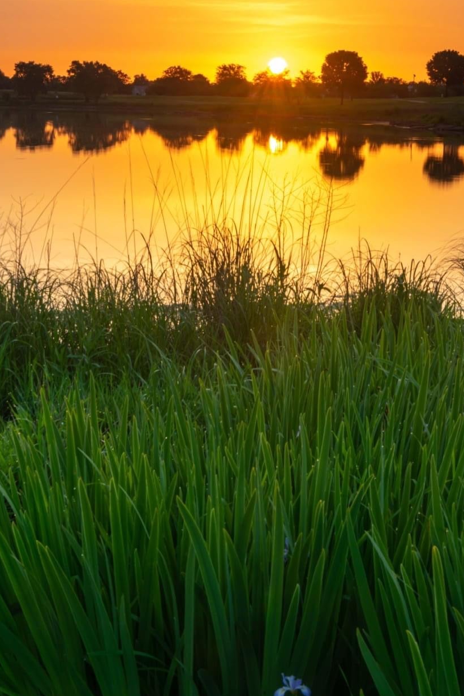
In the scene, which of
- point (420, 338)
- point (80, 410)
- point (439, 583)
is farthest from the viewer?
point (420, 338)

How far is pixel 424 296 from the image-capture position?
5.31 m

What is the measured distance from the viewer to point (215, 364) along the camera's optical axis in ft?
9.25

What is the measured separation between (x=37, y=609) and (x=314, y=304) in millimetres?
3633

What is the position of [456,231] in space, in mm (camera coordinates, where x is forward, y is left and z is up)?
(22756, -6078, 3161)

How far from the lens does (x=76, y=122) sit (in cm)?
5365

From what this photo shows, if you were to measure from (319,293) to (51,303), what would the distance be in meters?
1.76

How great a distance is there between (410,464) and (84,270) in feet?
15.3

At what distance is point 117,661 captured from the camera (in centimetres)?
147

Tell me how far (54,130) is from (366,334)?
4868 cm

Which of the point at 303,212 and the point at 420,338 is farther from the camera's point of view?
the point at 303,212

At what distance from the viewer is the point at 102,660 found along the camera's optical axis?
1.50m

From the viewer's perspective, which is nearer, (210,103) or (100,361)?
(100,361)

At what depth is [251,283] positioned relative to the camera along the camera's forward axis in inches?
213

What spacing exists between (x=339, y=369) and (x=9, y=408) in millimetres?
2430

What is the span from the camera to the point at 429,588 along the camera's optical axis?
1580mm

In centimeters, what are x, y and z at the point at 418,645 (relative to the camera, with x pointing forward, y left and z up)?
(130, -29, -46)

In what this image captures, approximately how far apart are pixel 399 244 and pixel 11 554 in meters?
19.8

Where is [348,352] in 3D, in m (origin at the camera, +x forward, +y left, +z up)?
(3.08, -0.42, -0.02)

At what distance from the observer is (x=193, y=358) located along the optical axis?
3.62 metres

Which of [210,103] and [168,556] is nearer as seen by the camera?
[168,556]

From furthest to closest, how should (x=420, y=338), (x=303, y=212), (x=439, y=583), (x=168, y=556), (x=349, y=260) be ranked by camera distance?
(x=349, y=260) > (x=303, y=212) > (x=420, y=338) > (x=168, y=556) > (x=439, y=583)

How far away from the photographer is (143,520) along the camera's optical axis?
68.6 inches
